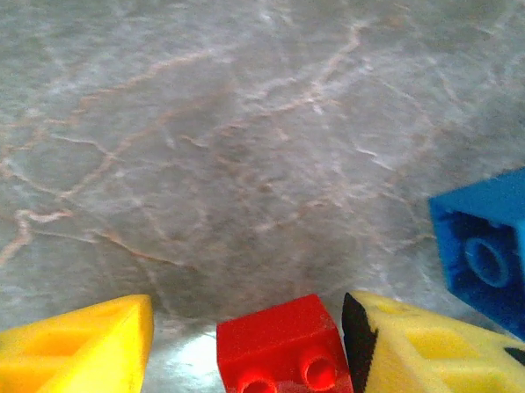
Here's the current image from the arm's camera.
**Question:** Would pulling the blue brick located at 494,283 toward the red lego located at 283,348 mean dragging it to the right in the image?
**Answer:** no

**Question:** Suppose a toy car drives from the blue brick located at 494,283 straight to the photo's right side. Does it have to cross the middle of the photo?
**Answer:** no

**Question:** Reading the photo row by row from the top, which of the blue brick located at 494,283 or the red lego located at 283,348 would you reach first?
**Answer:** the blue brick

